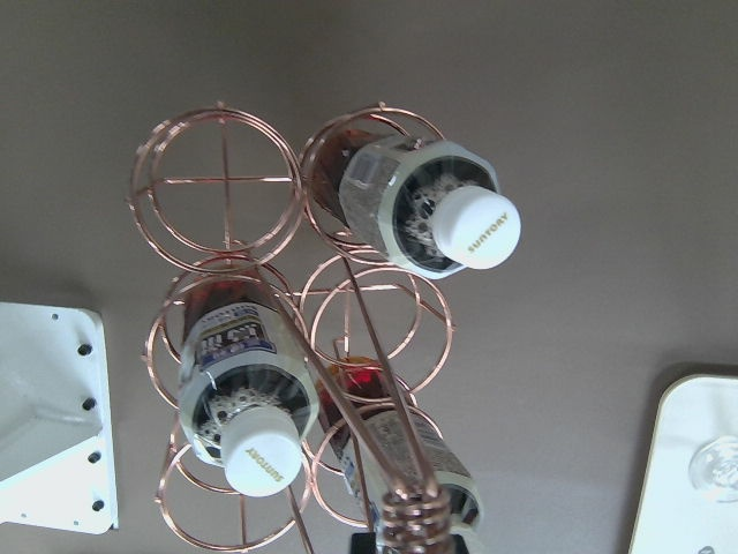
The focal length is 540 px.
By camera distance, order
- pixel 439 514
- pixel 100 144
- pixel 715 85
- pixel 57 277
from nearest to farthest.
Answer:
pixel 439 514, pixel 715 85, pixel 100 144, pixel 57 277

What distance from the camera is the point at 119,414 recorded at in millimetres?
536

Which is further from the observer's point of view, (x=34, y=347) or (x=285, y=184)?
(x=34, y=347)

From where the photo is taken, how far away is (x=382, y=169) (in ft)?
0.943

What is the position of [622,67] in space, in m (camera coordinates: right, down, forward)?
(0.201, -0.169, 0.427)

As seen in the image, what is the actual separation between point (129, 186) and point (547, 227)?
36.7 centimetres

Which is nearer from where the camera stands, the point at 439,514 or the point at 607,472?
the point at 439,514

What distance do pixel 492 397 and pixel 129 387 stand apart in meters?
0.353

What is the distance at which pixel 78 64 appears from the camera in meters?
0.454

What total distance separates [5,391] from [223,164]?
318 millimetres

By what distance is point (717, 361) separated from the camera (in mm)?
480

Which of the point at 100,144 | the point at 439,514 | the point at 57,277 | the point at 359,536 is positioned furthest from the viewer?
the point at 57,277

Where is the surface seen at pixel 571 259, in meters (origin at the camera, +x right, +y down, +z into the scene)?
(0.176, -0.018, 0.467)

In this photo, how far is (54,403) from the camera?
525 mm

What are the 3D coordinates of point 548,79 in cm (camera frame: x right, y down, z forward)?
(14.4, -16.2, 43.2)

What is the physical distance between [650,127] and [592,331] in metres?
0.179

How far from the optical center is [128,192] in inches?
18.82

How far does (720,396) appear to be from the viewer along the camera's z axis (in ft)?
1.589

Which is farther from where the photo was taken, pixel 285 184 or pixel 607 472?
pixel 607 472

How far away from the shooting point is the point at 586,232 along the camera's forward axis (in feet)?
1.512

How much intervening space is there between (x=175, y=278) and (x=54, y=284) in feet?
0.397

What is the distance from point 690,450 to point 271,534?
416 millimetres

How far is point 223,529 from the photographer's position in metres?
0.562
